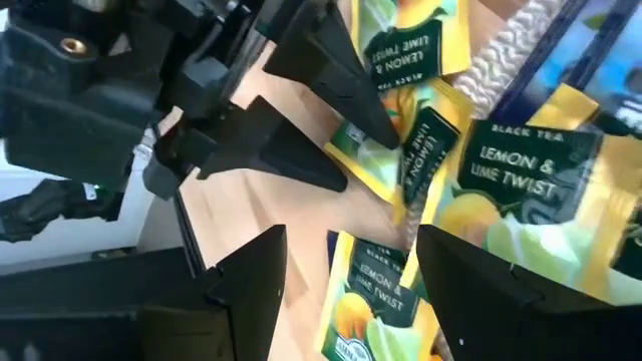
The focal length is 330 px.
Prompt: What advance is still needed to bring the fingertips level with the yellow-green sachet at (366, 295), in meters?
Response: 0.043

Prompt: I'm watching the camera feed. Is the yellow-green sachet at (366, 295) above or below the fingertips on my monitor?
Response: Below.

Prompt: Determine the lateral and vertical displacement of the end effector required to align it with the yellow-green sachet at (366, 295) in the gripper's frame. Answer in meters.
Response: 0.010 right, 0.060 down

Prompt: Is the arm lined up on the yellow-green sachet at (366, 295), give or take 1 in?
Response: No.

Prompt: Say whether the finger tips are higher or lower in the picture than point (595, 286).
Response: Higher.

